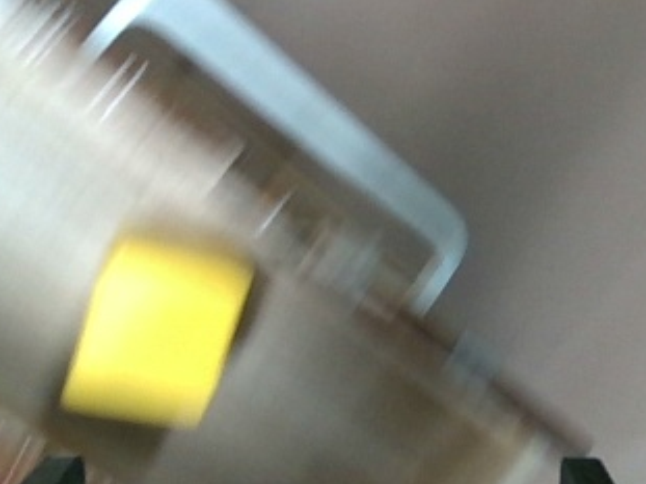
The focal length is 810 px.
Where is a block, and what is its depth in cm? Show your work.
Location: (158, 333)
Opposite edges: (131, 423), (186, 242)
Span in pixels = sqrt((186 - 131)^2 + (423 - 242)^2) = 189 px
Actual span: about 7.7 cm
Distance = focal length * actual span / span in pixels = 810 * 7.7 / 189 = 33.0 cm
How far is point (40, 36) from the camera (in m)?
0.29
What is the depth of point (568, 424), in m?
0.53
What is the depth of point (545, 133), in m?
0.49
